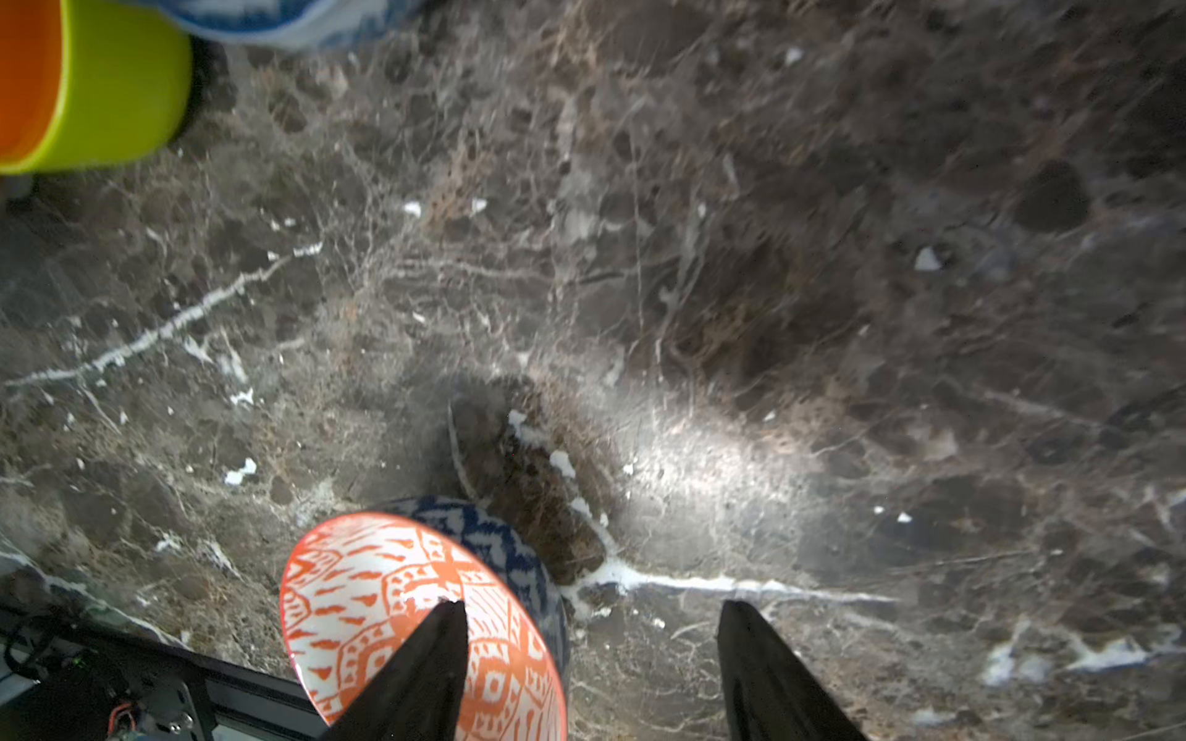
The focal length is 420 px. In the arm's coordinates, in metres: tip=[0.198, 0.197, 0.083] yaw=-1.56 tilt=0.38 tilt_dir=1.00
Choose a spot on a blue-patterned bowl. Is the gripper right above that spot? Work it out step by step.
Blue-patterned bowl: pixel (454, 518)
Spot straight below the gripper: (649, 471)
Offset right in the image ≈ -0.056 m
Offset up in the image ≈ -0.003 m
Image right, in the arm's axes = (cos(yaw), sin(yaw)) = (cos(-1.56), sin(-1.56)) = (0.011, -1.000)
Image up, in the arm's axes = (-sin(yaw), cos(yaw)) = (1.000, 0.011)
Move = offset right × image right + offset up × image up = -0.056 × (0.011, -1.000) + (-0.003) × (1.000, 0.011) = (-0.004, 0.056) m
Goal = tip + move = (0.198, 0.197) + (-0.004, 0.056) = (0.194, 0.253) m
Length of the move = √((-0.004)² + 0.056²) = 0.056 m
Lined up (within 0.02 m)? 0.056 ≥ 0.02, so no
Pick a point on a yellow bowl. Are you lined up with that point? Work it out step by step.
Yellow bowl: pixel (125, 78)
Spot straight below the gripper: (649, 471)
Offset right in the image ≈ -0.182 m
Offset up in the image ≈ 0.131 m
Image right, in the arm's axes = (cos(yaw), sin(yaw)) = (cos(-1.56), sin(-1.56)) = (0.011, -1.000)
Image up, in the arm's axes = (-sin(yaw), cos(yaw)) = (1.000, 0.011)
Move = offset right × image right + offset up × image up = -0.182 × (0.011, -1.000) + 0.131 × (1.000, 0.011) = (0.129, 0.183) m
Goal = tip + move = (0.198, 0.197) + (0.129, 0.183) = (0.327, 0.380) m
Length of the move = √(0.129² + 0.183²) = 0.224 m
Lined up (within 0.02 m)? 0.224 ≥ 0.02, so no
